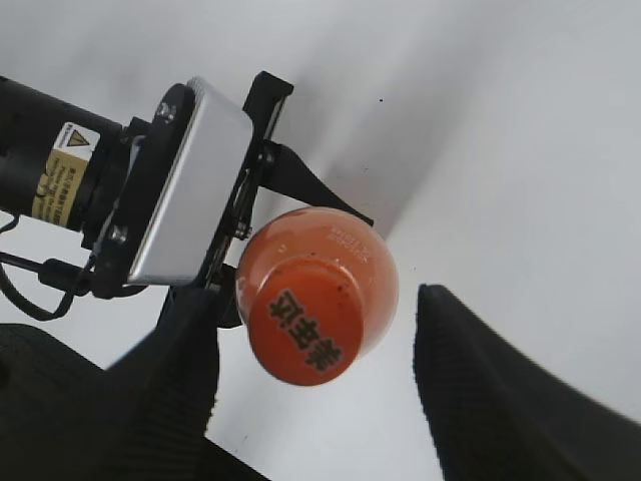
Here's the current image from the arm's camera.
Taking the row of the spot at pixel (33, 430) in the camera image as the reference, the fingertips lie above it.
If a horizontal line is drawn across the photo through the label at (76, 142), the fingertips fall below it.
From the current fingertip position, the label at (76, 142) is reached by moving 10.3 cm left, 1.6 cm up and 11.4 cm forward.
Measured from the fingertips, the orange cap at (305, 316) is 0.5 cm away.
